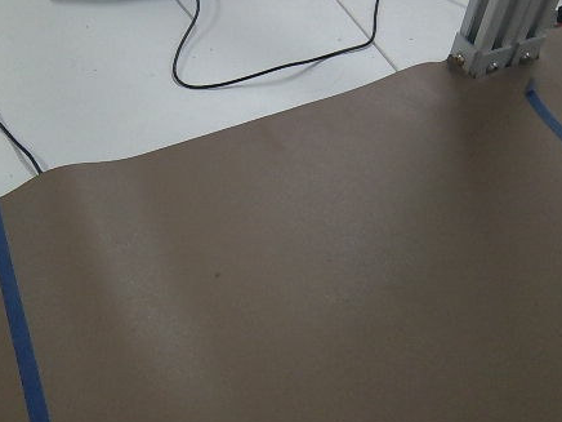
The range from the camera to point (513, 231) is 39.4 cm.
Comparing how far point (36, 221) and point (280, 66) are from the camera, the nearer is point (36, 221).
The distance between the lens and point (16, 307) is 35.1 cm.
In the real scene, point (280, 66) and point (184, 349) are separated by 39.8 cm, point to point.
The range from the camera to point (532, 272) is 37.5 cm.
The real-world distance between point (36, 221) and point (532, 272) is approximately 31.8 cm.
The actual distance between point (154, 350) and point (16, 307) is close to 8.9 cm.
